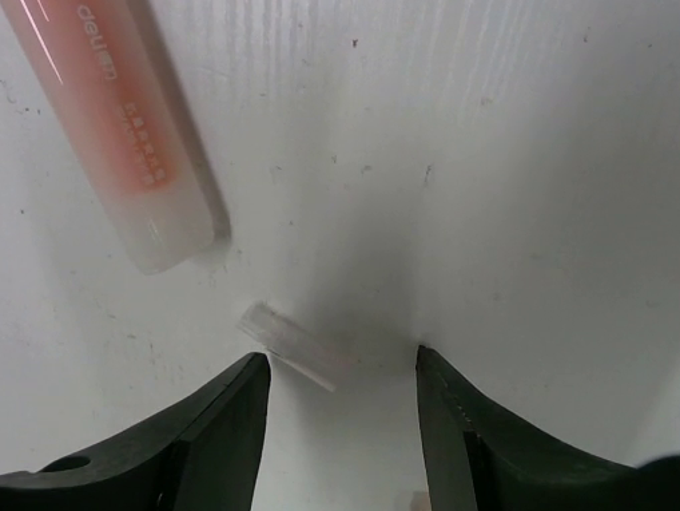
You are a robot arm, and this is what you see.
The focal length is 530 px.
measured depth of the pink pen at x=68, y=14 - 10 centimeters
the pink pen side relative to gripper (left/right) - left
